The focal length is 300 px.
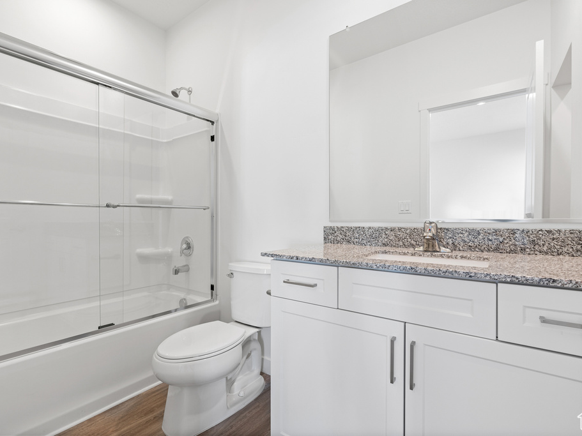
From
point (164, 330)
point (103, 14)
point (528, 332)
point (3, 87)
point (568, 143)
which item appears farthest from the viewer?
point (103, 14)

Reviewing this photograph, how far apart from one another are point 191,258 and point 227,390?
94 cm

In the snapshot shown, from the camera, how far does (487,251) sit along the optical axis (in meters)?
1.32

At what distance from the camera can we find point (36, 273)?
157 cm

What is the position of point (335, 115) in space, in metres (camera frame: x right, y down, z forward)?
(0.25, -0.58, 1.74)

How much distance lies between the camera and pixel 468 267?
0.97 metres

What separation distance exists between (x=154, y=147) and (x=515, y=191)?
6.57 feet

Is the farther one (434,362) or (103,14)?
(103,14)

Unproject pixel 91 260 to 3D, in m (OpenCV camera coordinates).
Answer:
(-1.17, 0.25, 1.72)

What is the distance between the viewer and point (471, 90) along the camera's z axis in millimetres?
1379

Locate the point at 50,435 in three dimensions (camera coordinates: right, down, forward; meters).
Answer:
(-1.15, 1.04, 1.40)

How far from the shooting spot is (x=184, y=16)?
2.60 meters

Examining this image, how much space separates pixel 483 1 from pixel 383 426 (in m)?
1.75

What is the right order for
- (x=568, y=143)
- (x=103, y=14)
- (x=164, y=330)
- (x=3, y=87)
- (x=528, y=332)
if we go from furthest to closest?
(x=103, y=14) → (x=164, y=330) → (x=3, y=87) → (x=568, y=143) → (x=528, y=332)

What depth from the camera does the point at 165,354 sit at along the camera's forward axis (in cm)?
137

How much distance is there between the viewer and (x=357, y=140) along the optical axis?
167 cm

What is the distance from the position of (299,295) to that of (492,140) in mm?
1057

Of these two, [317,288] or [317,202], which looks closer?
[317,288]

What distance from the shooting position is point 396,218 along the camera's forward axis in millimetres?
1548

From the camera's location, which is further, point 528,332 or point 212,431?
point 212,431

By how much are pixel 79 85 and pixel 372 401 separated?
6.73 feet

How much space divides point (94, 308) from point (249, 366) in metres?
0.97

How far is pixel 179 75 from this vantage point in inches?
105
